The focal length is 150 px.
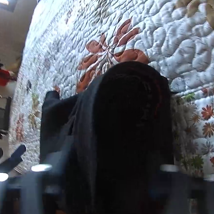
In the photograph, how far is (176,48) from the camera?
144 mm

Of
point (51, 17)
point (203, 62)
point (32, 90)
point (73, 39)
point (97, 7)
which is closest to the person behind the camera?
point (203, 62)

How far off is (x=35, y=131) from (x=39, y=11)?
1.274 metres

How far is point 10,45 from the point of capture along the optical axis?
95.15 inches

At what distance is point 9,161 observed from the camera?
0.285m

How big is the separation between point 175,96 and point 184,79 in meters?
0.021

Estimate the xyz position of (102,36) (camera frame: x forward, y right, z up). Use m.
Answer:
(0.252, -0.007, 0.127)

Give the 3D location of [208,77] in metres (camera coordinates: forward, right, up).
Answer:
(0.121, 0.099, 0.029)

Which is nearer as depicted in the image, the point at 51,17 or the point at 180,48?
the point at 180,48

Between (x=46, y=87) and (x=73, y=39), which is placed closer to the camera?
(x=73, y=39)

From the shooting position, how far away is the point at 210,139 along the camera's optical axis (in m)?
0.114

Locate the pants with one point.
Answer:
[119,138]

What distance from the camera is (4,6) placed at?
1582 millimetres

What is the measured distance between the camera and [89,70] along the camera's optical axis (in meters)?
0.268

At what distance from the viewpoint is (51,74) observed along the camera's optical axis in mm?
437

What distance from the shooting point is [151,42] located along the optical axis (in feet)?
0.554

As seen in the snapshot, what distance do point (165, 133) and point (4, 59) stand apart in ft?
10.513

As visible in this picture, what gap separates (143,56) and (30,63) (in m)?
0.797
